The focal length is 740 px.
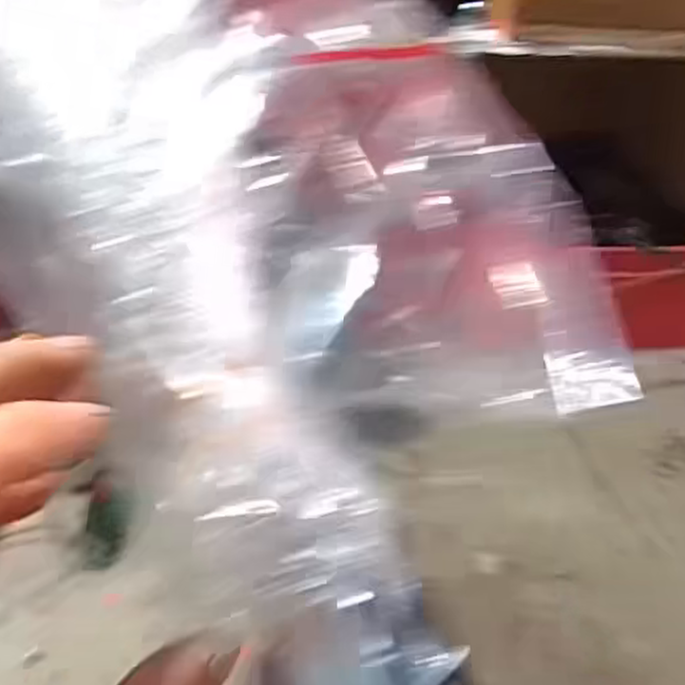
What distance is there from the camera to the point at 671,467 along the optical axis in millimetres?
617

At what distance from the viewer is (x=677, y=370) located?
0.766 m

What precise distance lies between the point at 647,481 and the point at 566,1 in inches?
14.89

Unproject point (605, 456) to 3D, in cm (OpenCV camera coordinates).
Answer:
(21.6, 9.1, 63.8)

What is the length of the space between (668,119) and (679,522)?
0.422 metres

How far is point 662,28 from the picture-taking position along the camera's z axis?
586 millimetres

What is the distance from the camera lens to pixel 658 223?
0.796 m

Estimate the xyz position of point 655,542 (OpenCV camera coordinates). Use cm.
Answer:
(22.1, 13.9, 55.6)

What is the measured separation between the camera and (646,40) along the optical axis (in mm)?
594

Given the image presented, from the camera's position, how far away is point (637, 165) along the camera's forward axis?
2.649 ft

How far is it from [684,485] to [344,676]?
1.673ft

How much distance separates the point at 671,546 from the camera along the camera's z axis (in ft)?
1.804

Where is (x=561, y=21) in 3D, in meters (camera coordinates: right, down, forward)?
(0.174, -0.256, 0.576)

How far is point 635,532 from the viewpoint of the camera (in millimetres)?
566

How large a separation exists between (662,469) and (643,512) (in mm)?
54

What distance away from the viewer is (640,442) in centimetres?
65.3
